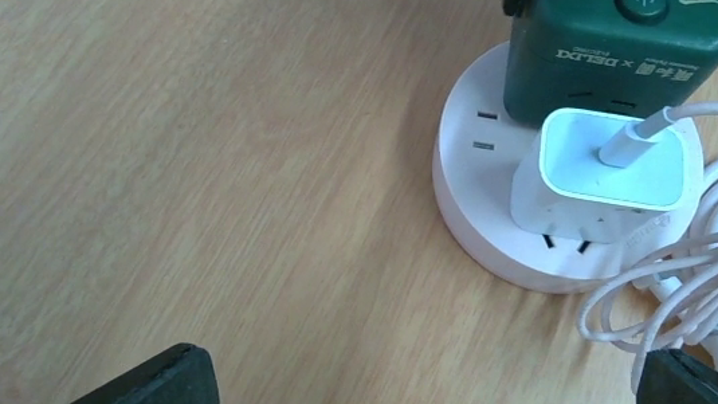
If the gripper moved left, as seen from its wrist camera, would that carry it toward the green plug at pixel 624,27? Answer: no
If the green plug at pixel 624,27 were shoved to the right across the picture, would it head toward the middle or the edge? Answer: the edge
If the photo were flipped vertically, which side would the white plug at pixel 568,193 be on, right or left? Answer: right
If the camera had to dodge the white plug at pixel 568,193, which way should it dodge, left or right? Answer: left
